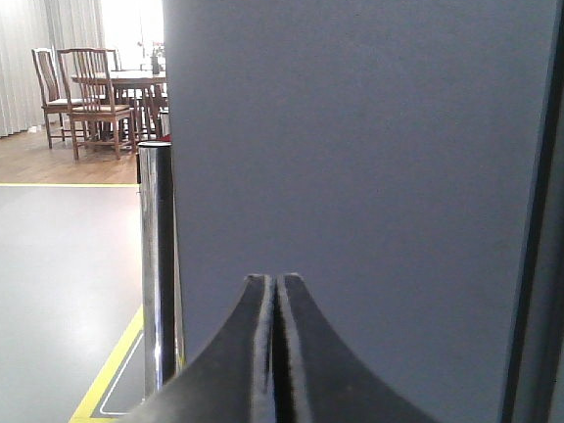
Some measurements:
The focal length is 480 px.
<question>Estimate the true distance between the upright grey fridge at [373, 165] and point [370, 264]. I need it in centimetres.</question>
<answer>Straight line: 11.3 cm.</answer>
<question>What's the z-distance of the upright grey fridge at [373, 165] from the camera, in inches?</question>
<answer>It's about 20.2 in away.</answer>
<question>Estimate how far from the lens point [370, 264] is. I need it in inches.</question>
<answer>I'd estimate 21.5 in.</answer>
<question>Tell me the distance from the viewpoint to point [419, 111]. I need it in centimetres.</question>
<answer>It's 49.2 cm away.</answer>
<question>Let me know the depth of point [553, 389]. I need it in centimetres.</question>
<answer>Point [553, 389] sits about 59.6 cm away.</answer>
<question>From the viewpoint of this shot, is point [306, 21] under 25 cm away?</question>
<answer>no</answer>
